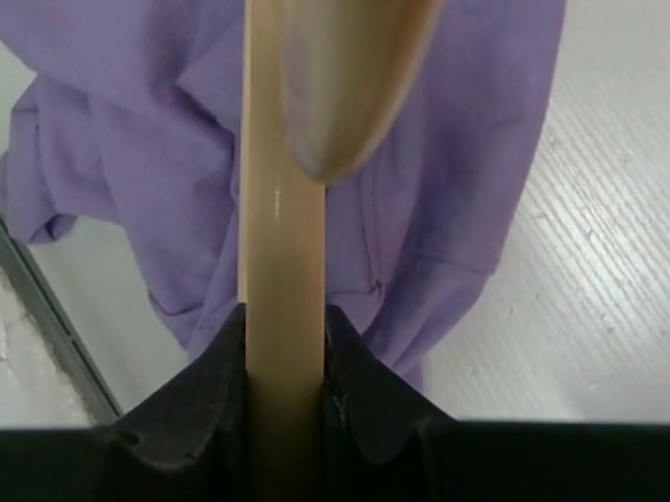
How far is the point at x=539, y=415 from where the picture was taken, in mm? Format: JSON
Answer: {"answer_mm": 284}
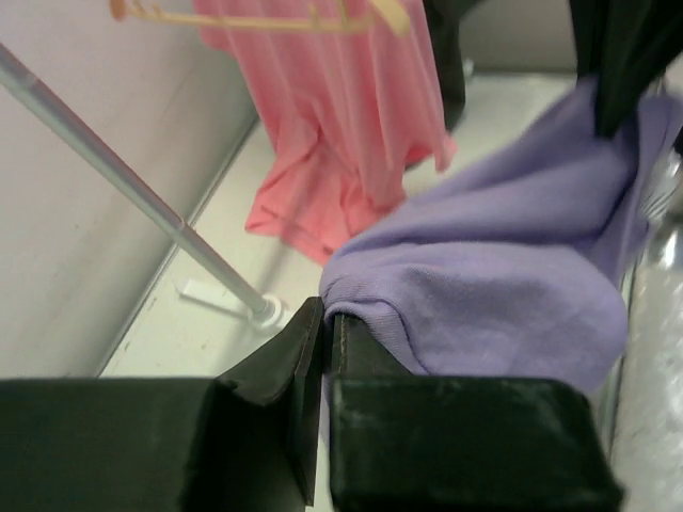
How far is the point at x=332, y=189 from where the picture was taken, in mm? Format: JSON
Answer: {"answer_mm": 725}
